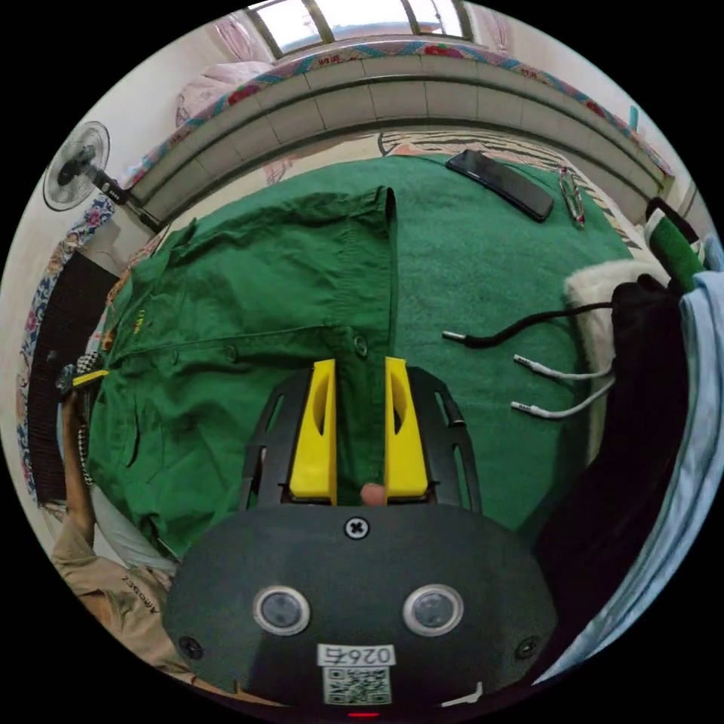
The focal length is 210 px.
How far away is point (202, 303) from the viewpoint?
11.07 inches

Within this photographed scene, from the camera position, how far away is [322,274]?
22.6 cm

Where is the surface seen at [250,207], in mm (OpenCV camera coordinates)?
(-225, -320, 319)

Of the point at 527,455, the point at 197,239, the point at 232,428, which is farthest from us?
the point at 197,239

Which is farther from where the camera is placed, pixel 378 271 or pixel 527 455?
pixel 378 271

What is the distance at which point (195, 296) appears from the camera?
0.293 metres

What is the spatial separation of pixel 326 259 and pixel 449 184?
0.237 meters

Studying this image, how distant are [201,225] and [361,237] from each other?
456mm

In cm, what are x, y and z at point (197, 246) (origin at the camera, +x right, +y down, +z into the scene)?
(-33.4, -24.4, 30.7)

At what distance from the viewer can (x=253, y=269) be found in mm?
257

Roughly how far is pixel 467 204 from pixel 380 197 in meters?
0.131

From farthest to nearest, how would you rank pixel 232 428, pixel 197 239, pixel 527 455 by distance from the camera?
pixel 197 239 → pixel 232 428 → pixel 527 455

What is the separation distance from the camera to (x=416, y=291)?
0.693ft

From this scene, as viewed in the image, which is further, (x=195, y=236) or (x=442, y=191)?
(x=195, y=236)

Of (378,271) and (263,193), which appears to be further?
(263,193)

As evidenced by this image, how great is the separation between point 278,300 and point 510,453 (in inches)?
11.37

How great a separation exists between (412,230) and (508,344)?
18.0 cm

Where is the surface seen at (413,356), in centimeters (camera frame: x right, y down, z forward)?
(4.8, -1.0, 19.6)

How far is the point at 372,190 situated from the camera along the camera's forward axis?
21.6cm

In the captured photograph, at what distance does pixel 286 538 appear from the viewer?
4.1 centimetres

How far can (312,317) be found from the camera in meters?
0.207

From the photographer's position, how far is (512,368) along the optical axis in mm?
175

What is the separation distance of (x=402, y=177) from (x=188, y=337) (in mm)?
429
